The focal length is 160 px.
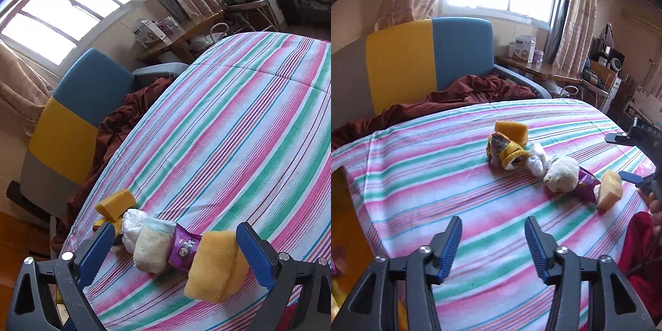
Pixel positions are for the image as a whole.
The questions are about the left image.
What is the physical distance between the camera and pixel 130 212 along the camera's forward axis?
0.231 meters

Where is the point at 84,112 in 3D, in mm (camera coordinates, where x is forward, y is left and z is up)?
(772, 460, 308)

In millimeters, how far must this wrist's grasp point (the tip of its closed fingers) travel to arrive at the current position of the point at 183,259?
52

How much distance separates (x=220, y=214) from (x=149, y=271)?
0.113 meters

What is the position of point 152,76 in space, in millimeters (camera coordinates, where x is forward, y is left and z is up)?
(604, 61, 391)

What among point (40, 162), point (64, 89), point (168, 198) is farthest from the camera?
point (40, 162)

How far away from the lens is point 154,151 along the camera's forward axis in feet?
1.015

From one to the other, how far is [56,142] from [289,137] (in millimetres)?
1024

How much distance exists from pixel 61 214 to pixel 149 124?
3.436ft

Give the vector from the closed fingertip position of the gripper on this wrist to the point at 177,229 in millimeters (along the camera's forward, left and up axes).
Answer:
(42, -4, -26)

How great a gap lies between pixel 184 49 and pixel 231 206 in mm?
803

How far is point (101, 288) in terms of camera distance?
23.8 cm

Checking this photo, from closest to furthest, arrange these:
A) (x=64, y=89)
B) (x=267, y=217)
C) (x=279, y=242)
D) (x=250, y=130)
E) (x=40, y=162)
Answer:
(x=279, y=242) → (x=267, y=217) → (x=250, y=130) → (x=64, y=89) → (x=40, y=162)

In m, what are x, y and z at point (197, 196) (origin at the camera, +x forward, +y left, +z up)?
(0.203, -0.042, -0.041)

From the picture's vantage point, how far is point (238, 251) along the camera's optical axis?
0.097 meters

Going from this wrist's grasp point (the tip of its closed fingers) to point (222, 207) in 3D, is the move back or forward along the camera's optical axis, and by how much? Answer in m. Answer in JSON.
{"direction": "forward", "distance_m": 0.047}

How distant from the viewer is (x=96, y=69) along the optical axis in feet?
2.322

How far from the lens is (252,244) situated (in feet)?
0.250

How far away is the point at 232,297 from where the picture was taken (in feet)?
0.360

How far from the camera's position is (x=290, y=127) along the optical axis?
150 millimetres

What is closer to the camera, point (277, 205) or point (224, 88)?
point (277, 205)

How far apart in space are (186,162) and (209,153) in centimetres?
3.9

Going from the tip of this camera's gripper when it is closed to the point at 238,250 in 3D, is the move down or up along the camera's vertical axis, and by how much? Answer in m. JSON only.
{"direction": "down", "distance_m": 0.018}

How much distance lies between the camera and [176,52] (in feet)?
2.138

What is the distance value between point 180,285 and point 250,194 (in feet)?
0.466

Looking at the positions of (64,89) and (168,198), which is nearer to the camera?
(168,198)

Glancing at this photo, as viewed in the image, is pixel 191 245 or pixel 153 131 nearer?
pixel 191 245
